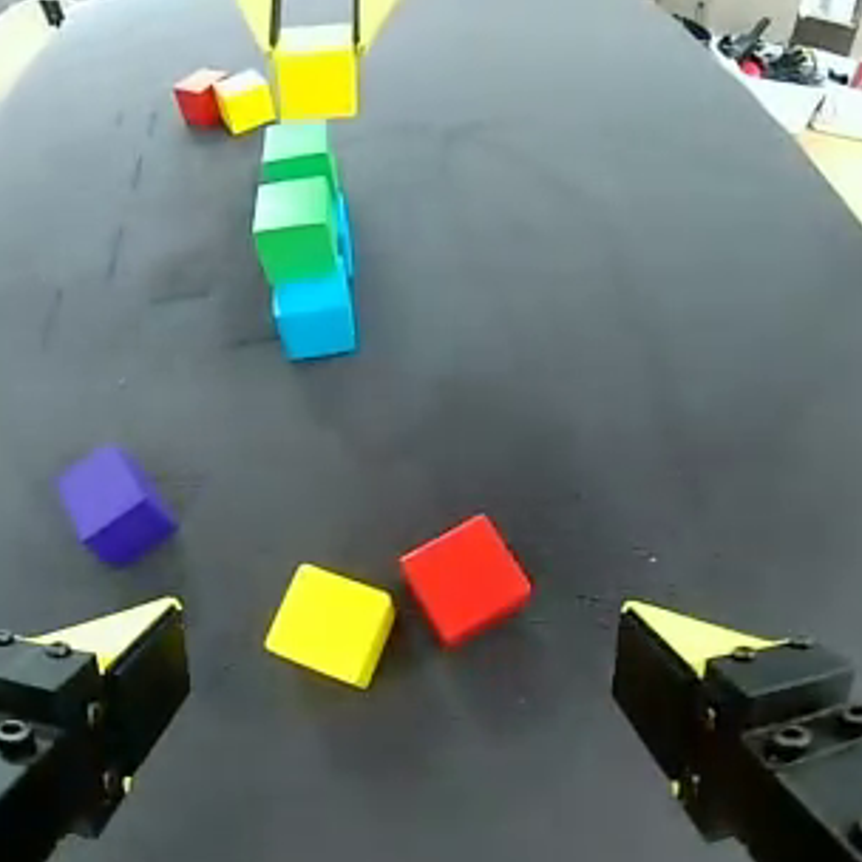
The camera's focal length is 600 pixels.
(1) Swiping on a touchscreen showing this image from the green cube at pixel [293, 222] straight over to the red cube at pixel [463, 577], would the swipe go left or right?
Solution: right
(2) Bucketing x into two bins where bin 0 is the right half, which does the purple cube at pixel [117, 508] fall in, column 0 or column 1?
Solution: column 1
(3) Ranked by vertical place in the image, with rank 1 nearest the top edge, which of the green cube at pixel [293, 222] or the yellow cube at pixel [330, 628] has the higher-numbered rank?
Solution: the yellow cube
(4) If a person described the purple cube at pixel [117, 508] as being to the left of the red cube at pixel [463, 577] here, did they get it right?
Solution: yes
(5) If a waterline drawn on the image rose steadily from its bottom edge, which of the blue cube at pixel [310, 310] or the purple cube at pixel [117, 508] would it reach first?
Solution: the purple cube
(6) If the two vertical halves of the frame changed places, would the green cube at pixel [293, 222] be found to the left of the centre line?
Solution: no
